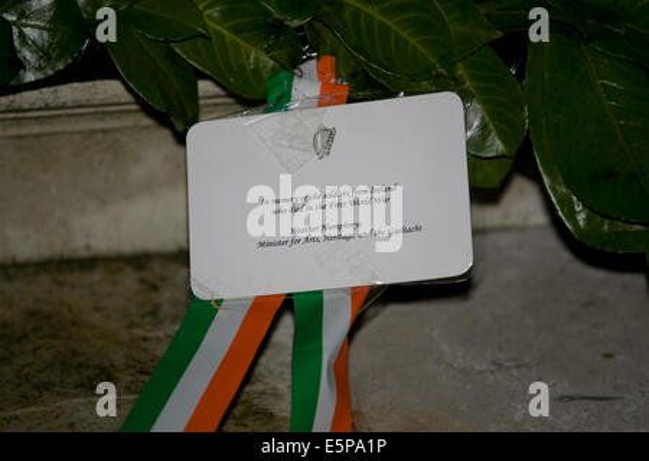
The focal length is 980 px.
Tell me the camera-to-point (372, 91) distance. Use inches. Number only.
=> 20.4
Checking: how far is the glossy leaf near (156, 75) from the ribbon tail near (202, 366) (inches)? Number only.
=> 6.1
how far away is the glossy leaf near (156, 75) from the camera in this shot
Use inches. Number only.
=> 20.3
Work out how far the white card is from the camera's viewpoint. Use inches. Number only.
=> 19.5
